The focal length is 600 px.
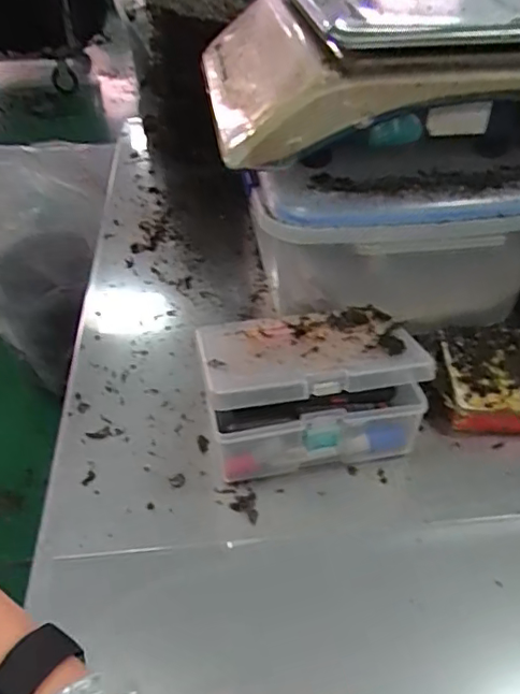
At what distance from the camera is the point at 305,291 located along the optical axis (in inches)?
24.44

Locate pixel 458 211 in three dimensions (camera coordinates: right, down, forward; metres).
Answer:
(0.175, -0.119, 0.534)

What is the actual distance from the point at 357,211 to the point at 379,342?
0.422ft

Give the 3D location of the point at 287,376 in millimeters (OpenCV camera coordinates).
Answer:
(21, 23, 460)

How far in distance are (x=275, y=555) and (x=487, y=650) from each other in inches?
6.56

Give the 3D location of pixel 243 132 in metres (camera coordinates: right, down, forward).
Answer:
(-0.015, -0.199, 0.576)

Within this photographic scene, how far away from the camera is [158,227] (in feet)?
2.853

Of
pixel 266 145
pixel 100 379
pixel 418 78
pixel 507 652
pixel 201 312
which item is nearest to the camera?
pixel 507 652

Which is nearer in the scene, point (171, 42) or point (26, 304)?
point (171, 42)

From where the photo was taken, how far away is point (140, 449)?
0.549 metres

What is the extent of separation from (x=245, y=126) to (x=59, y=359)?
38.28 inches

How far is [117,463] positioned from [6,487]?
36.72 inches

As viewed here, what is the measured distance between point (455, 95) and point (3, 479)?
123.3 centimetres

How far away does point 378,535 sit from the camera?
462 mm

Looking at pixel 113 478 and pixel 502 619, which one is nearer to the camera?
pixel 502 619

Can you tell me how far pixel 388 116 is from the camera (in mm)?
530

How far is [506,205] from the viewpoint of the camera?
538mm

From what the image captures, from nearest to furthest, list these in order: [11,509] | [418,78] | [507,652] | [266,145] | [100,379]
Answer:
[507,652] < [418,78] < [266,145] < [100,379] < [11,509]

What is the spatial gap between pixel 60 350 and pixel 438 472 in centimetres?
106.4

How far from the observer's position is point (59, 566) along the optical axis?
0.455 m

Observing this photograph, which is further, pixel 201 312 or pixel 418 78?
pixel 201 312

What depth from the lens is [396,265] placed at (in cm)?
57.8

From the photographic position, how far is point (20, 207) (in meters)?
1.333
